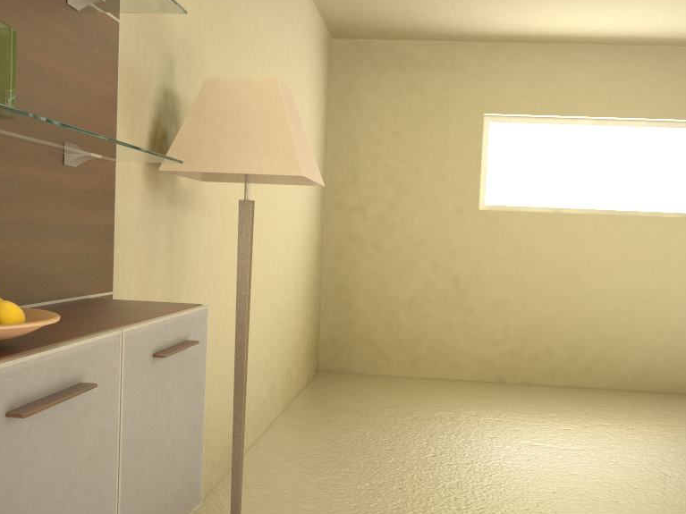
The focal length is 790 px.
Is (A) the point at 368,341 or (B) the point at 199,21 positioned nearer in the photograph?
(B) the point at 199,21

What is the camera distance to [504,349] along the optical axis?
7.01 meters

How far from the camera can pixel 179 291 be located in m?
3.18

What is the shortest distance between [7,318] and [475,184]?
19.8 ft

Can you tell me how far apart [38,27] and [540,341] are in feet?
18.9

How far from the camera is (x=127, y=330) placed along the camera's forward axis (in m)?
1.65

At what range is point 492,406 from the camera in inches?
237

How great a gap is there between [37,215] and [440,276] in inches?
211

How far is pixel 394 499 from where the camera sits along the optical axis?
12.3 ft

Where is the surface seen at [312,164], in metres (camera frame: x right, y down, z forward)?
(-0.11, -0.35, 2.98)

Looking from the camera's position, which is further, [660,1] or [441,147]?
[441,147]

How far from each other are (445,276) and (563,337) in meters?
1.17

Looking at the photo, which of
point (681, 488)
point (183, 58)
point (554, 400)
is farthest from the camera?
point (554, 400)

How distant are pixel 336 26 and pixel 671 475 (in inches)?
172

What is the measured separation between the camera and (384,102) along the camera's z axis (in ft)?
23.3

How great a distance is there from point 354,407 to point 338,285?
64.2 inches

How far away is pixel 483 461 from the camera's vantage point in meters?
4.46

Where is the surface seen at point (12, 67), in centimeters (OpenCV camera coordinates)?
(-59, -34, 145)

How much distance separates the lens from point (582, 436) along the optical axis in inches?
203

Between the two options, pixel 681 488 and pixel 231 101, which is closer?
pixel 231 101

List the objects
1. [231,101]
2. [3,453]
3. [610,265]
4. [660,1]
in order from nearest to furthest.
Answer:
[3,453] → [231,101] → [660,1] → [610,265]

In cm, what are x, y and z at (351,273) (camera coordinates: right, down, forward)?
(8, 15, 715)

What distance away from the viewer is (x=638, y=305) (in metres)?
6.86
